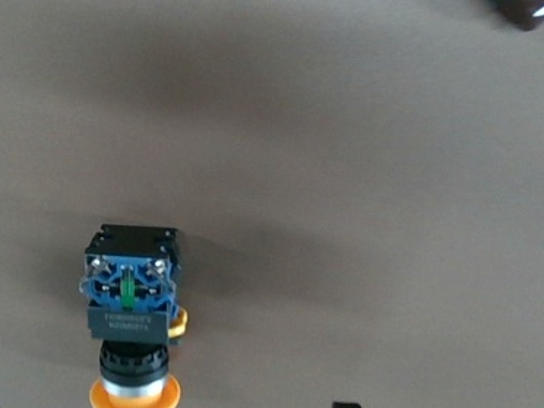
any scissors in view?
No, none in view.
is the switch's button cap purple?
No, it's orange.
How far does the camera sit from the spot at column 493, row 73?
roughly 21.7 centimetres
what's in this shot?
A push-button switch with a blue and black contact block lies on a plain grey-brown surface, with small dark objects cut off at the top right and bottom edges.
